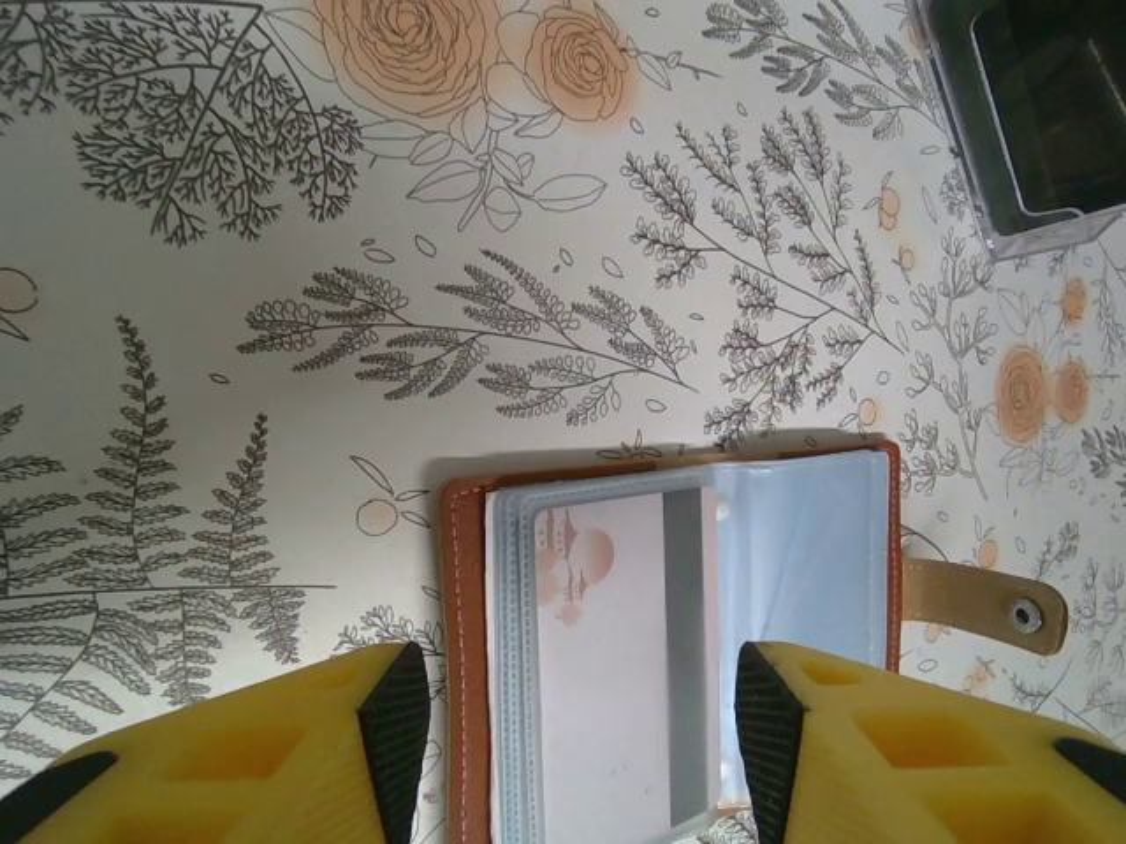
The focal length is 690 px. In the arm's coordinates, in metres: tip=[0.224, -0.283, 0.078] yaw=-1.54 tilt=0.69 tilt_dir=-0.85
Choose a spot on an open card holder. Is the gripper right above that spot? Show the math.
Open card holder: at (678, 653)
Where the gripper would land: (420, 575)
Error right in the image ≈ 0.061 m
Error up in the image ≈ -0.027 m
Image right, in the arm's axes = (cos(yaw), sin(yaw)) = (cos(-1.54), sin(-1.54)) = (0.031, -1.000)
Image up, in the arm's axes = (-sin(yaw), cos(yaw)) = (1.000, 0.031)
Move = error right · image right + error up · image up = 0.061 · (0.031, -1.000) + (-0.027) · (1.000, 0.031) = (-0.025, -0.062) m
New position = tip + move = (0.224, -0.283) + (-0.025, -0.062) = (0.199, -0.345) m
Distance to move = √((-0.025)² + (-0.062)²) = 0.067 m
Lined up (within 0.02 m)? 0.067 ≥ 0.02, so no
